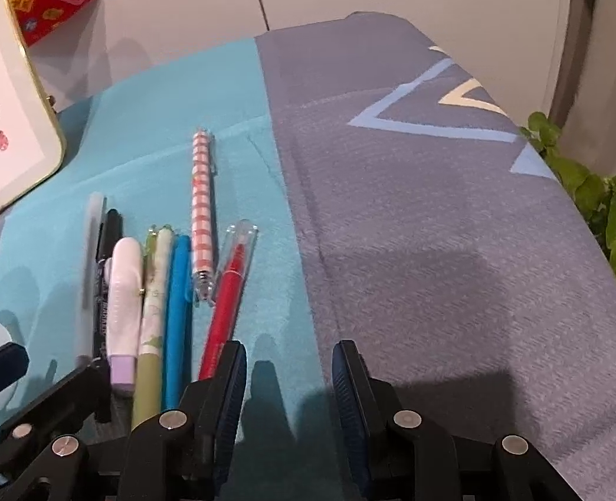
### How far is the point at <599, 313> from me, looking through this camera (centimetres)? Roughly is fine. Leave out the unit.
12

### How far is the grey desk seen at <440, 231> from me, looking through this camera (centimetres)? Roughly is fine. Leave out the unit.
17

### How far is the point at <458, 336> from me, looking through this camera (centimetres)? Roughly is fine. Leave out the unit.
14

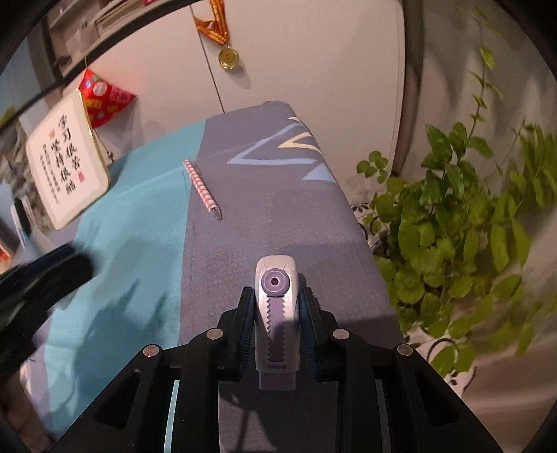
### How far is the point at <224, 114> from me, looking through this camera (centimetres)? Roughly is fine. Leave out the unit.
38

### How far is the grey-blue cloth seen at <278, 208> from me, looking through this camera (centimetres)? Roughly is fine. Leave out the unit.
19

### How far is the point at <205, 202> from me, looking through this camera (centimetres)? Roughly is fine. Leave out the unit.
21

